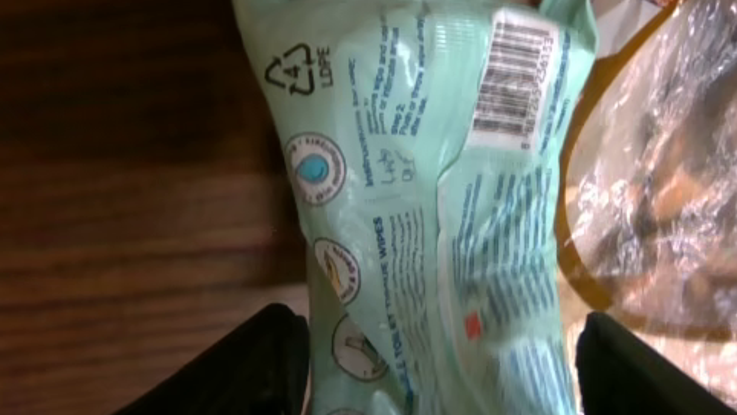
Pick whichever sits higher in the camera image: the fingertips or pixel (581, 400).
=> the fingertips
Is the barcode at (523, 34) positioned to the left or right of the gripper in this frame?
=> right
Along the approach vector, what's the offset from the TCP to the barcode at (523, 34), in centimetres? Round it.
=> 2cm
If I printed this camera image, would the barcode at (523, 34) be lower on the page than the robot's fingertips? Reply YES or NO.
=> NO
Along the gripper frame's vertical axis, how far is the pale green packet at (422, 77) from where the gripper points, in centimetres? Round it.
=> up by 5cm
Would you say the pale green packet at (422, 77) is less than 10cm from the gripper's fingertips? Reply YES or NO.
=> YES
